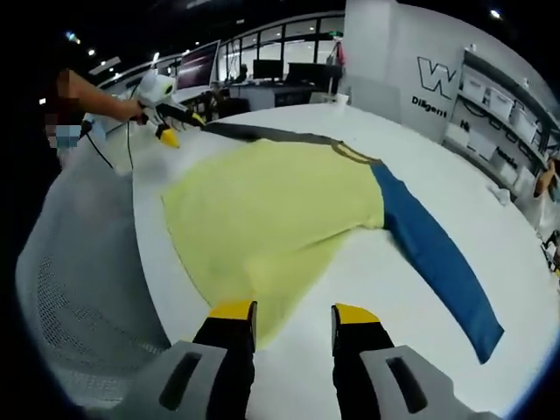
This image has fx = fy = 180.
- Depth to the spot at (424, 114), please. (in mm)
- around 1651 millimeters
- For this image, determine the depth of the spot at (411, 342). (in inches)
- around 5.1 inches
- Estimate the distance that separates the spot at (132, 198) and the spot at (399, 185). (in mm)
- around 563 millimeters
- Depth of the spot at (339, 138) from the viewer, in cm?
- around 49.2 centimeters
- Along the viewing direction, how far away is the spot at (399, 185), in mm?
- around 327 millimeters
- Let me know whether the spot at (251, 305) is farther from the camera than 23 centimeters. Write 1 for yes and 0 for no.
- 0
